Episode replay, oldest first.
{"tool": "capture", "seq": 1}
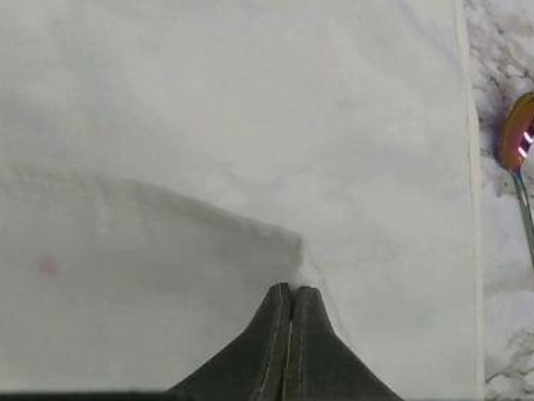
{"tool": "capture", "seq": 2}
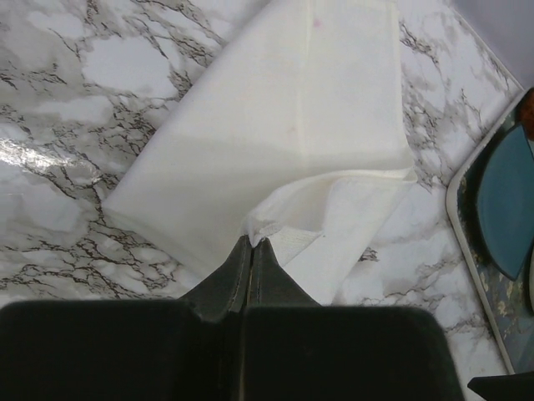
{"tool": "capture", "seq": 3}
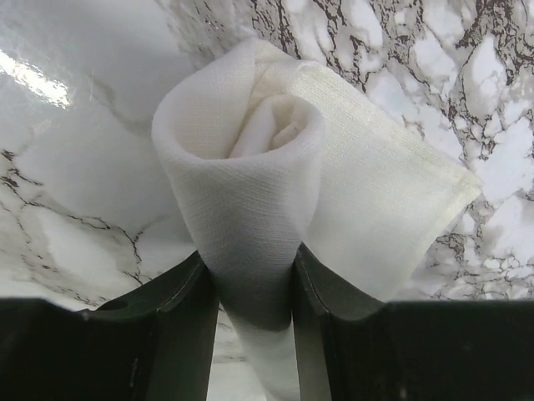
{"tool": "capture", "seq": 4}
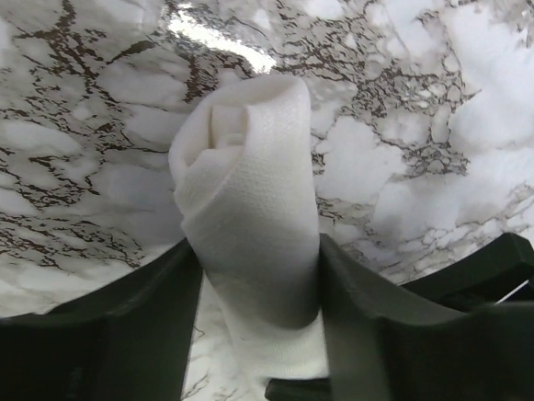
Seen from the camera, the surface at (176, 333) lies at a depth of 10.5 centimeters.
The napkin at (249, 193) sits 10.9 centimeters from the camera.
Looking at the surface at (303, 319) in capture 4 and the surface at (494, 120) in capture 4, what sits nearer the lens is the surface at (303, 319) in capture 4.
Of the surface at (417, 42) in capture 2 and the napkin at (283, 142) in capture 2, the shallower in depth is the napkin at (283, 142) in capture 2.
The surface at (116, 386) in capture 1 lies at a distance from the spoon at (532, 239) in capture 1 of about 30.0 centimeters.
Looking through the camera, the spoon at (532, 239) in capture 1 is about 37.9 centimeters away.
